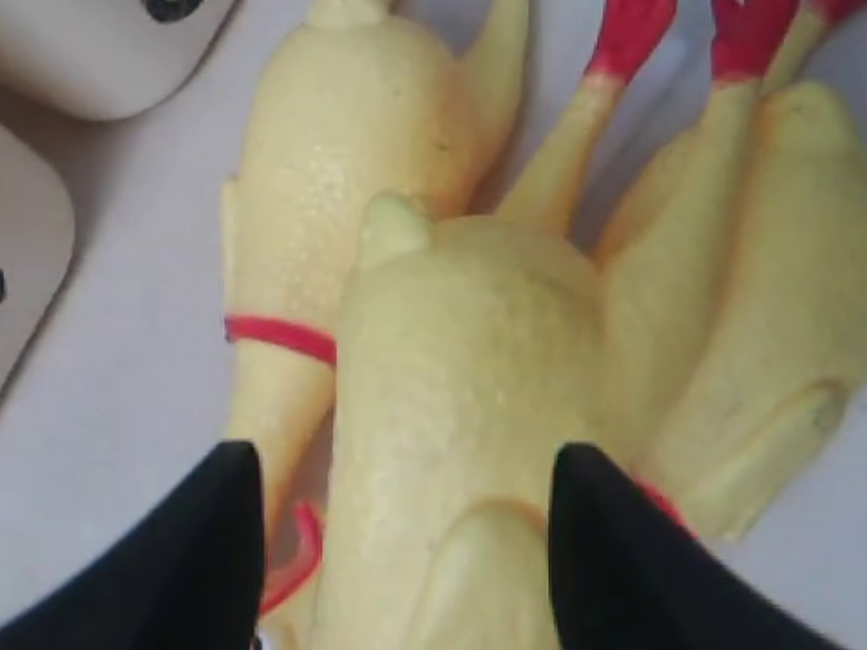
Q: How far away along the pointing direction is the chicken at [842, 236] from the gripper fingertips?
A: About 12.4 cm
Q: Could you work out how far sideways the hand needs to shift to line up with the chicken at [842, 236]?
A: 11.5 cm to the right
